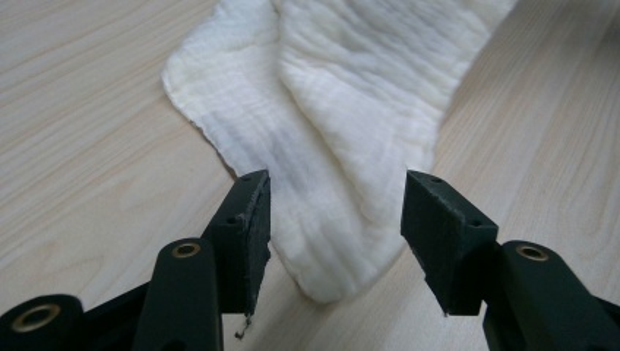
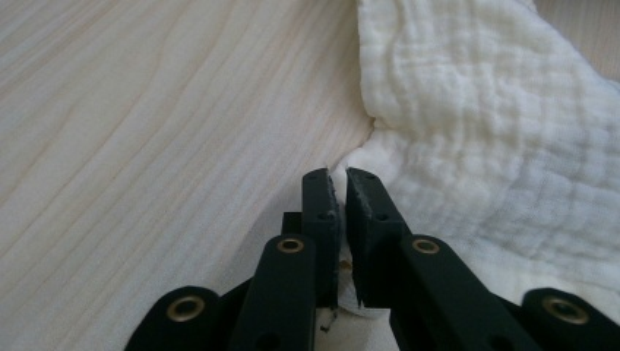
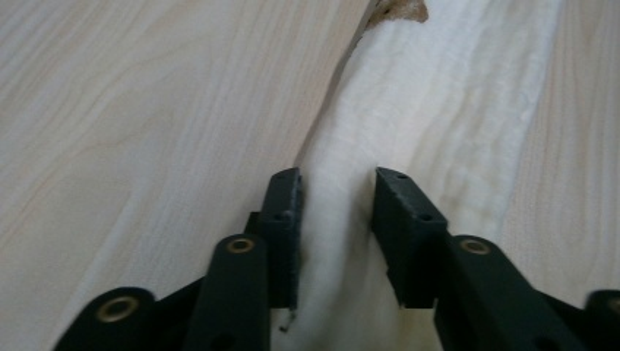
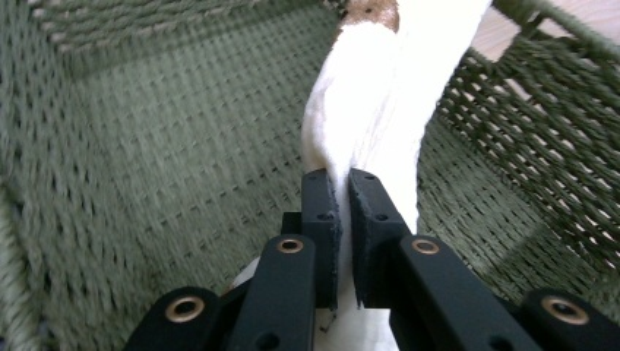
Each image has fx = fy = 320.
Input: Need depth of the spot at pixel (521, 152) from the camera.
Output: 9.0 inches.
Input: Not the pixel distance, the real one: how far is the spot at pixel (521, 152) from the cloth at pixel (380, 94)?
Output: 6.8 inches.
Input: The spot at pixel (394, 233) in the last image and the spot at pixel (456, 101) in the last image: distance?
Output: 8.5 inches.
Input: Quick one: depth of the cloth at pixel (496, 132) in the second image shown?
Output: 3.7 inches.
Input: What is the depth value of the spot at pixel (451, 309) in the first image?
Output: 2.9 inches.
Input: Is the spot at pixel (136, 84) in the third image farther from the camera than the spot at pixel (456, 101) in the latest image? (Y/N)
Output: N.
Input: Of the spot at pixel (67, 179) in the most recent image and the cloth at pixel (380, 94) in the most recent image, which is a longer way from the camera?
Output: The spot at pixel (67, 179) in the most recent image.
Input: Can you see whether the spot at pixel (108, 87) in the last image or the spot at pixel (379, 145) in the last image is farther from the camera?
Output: The spot at pixel (108, 87) in the last image.
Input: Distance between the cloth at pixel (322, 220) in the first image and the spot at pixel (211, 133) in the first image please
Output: 3.0 inches.
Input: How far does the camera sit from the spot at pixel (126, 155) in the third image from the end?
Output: 4.8 inches.
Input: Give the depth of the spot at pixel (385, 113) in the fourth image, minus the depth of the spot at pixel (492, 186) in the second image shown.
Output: 0.9 inches.
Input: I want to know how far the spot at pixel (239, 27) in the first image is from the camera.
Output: 8.4 inches.
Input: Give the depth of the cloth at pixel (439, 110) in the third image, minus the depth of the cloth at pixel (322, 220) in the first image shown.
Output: -1.3 inches.
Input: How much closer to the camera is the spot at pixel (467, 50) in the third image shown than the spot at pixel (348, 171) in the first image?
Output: 1.0 inches.
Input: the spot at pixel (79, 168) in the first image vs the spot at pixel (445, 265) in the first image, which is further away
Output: The spot at pixel (79, 168) in the first image.
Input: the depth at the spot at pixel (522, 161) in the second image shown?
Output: 3.6 inches.
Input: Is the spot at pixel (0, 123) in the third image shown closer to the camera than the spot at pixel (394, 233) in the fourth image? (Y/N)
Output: N.
